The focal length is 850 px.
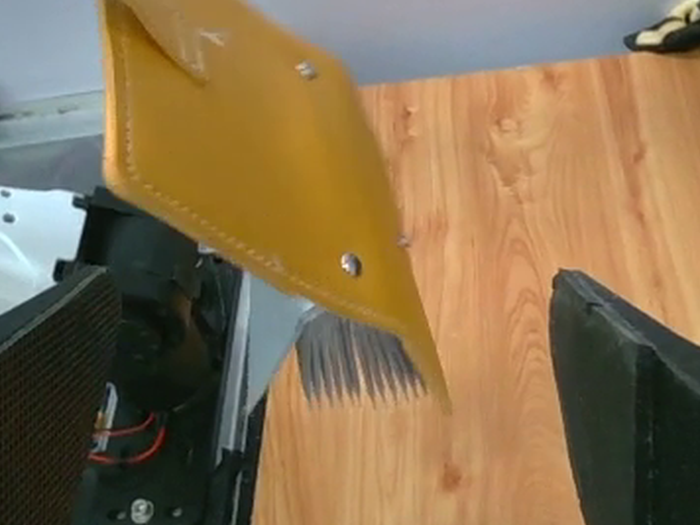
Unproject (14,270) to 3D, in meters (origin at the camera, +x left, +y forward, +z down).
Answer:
(0.167, 0.426, 0.003)

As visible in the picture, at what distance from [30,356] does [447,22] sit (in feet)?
2.069

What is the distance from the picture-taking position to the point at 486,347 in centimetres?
53.3

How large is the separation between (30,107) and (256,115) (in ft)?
2.113

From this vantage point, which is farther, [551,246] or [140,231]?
[551,246]

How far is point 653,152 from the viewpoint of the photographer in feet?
1.963

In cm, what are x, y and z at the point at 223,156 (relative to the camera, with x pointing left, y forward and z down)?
(2.7, 18.3, -2.3)

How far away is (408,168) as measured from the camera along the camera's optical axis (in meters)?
0.639

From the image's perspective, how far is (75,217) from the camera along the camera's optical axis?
0.454 m

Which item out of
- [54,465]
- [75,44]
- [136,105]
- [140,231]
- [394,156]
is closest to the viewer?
[54,465]

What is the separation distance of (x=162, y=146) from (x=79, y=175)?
0.582m

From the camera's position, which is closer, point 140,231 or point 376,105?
point 140,231

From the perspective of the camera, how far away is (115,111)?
0.158 meters

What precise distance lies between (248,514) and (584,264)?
0.856 feet

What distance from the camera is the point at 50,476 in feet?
0.404

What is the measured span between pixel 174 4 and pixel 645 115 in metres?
0.505

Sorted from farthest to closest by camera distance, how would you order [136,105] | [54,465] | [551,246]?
[551,246], [136,105], [54,465]

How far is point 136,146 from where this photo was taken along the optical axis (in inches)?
6.21

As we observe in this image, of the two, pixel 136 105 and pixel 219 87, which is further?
pixel 219 87

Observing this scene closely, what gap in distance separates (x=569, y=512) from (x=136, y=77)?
1.226 ft

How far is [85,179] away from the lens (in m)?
0.707

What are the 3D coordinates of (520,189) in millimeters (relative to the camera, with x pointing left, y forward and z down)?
(-122, 603, -53)

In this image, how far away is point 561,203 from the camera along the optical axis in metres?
0.589
